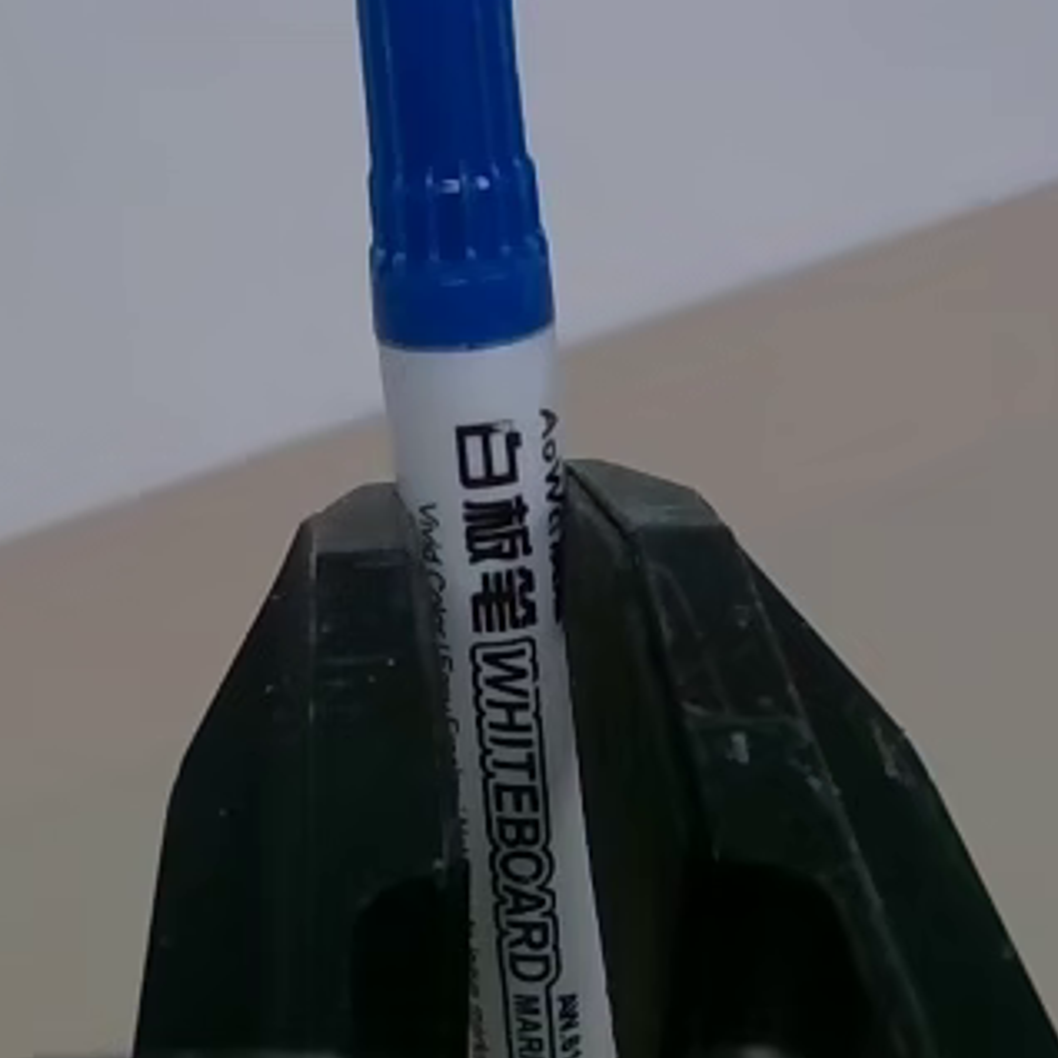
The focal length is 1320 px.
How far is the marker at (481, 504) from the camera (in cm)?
9.2
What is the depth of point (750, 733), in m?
0.07
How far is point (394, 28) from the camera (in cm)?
8.7
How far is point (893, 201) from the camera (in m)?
0.69
